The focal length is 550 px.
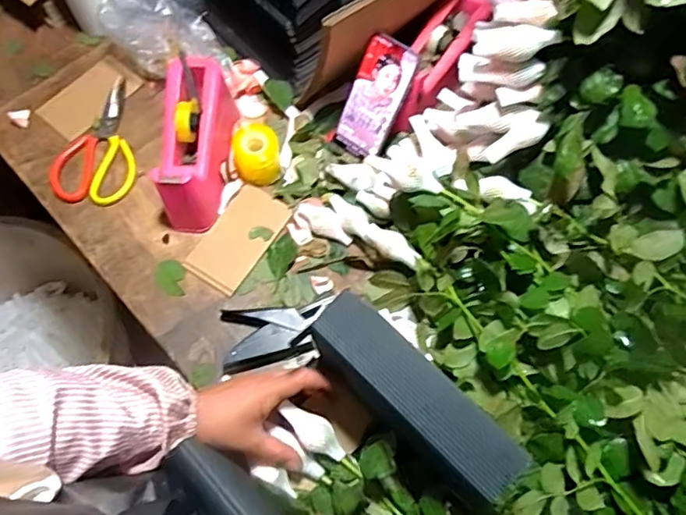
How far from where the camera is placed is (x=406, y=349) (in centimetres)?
48.7

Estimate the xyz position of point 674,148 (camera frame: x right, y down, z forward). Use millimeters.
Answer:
(349, -115, 580)

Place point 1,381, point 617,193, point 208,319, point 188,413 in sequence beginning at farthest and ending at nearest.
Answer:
point 208,319 > point 617,193 > point 188,413 > point 1,381

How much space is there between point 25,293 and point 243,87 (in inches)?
38.65

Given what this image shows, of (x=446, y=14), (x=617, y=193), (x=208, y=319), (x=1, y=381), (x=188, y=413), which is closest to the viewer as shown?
(x=1, y=381)

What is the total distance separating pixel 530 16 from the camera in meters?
0.555

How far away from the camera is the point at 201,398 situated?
0.543m

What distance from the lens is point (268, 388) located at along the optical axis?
549mm

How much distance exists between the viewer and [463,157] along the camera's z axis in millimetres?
677

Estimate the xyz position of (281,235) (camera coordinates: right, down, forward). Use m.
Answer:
(-0.081, -0.029, 0.726)

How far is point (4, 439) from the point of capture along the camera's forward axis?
16.25 inches

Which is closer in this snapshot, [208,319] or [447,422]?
[447,422]

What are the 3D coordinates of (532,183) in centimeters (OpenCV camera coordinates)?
(22.2, -8.6, 64.5)

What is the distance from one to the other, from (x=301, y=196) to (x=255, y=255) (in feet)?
0.329

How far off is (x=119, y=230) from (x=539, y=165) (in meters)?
0.536

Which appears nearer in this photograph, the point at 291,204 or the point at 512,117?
the point at 512,117

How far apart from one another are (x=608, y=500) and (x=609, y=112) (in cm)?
39.9

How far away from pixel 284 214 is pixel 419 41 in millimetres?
306

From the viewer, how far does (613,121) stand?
58.5cm

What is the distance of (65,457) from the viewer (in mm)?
462

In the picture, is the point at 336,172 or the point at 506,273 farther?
the point at 336,172

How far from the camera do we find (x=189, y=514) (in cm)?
48.5

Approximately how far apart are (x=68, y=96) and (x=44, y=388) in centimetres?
52.4
